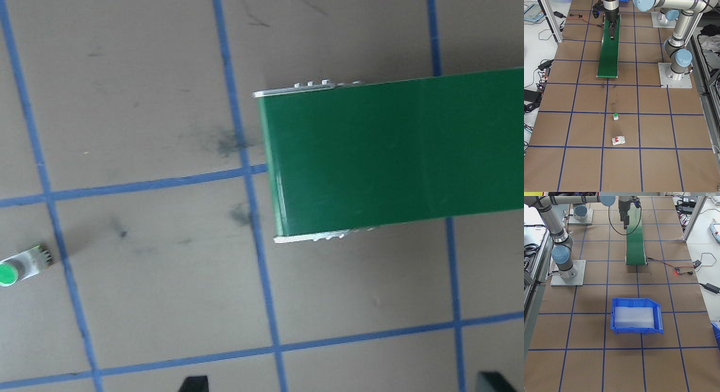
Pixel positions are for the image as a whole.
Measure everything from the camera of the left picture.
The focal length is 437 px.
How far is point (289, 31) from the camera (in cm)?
50.1
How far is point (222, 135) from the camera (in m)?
0.521
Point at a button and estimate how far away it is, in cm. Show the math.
Location: (18, 268)
Opposite edges: (19, 254), (29, 277)
Apparent size = sqrt((29 - 19)^2 + (277 - 254)^2) = 25 px
Actual size: about 3.0 cm
Depth = focal length * actual size / apparent size = 437 * 3.0 / 25 = 52.4 cm
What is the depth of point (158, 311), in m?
0.560
